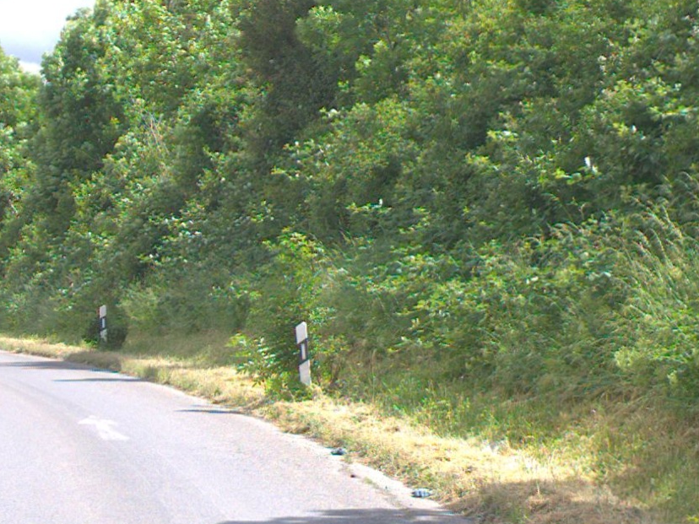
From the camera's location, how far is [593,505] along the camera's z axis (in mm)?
18155

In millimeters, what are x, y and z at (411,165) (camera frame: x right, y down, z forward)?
(898, -1381, 41900)

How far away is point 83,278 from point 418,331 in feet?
131

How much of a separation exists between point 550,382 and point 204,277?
105 ft

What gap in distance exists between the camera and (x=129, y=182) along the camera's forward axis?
7539 cm

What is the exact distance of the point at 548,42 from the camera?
37020 millimetres

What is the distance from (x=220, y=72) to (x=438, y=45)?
24.2m

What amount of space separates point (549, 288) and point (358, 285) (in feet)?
42.8

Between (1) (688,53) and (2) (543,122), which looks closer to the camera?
(1) (688,53)

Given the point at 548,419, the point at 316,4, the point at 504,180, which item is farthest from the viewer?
the point at 316,4

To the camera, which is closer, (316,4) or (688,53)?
(688,53)

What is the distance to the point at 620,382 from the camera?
24360mm

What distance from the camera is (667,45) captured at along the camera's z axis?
3031 cm

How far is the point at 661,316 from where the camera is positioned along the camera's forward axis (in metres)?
23.9

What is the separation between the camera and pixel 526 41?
39608 millimetres

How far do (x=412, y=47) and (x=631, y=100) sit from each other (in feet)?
49.9

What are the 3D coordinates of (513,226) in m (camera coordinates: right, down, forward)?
(1.85, -0.39, 32.61)

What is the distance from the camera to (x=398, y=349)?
36.2 metres

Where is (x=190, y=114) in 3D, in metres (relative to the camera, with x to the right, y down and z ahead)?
(-3.97, -3.65, 72.02)

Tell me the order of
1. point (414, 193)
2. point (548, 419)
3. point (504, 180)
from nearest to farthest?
point (548, 419) → point (504, 180) → point (414, 193)

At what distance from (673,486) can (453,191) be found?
19.2 m

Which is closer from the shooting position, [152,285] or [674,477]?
[674,477]

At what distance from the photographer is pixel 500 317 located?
29.7 metres
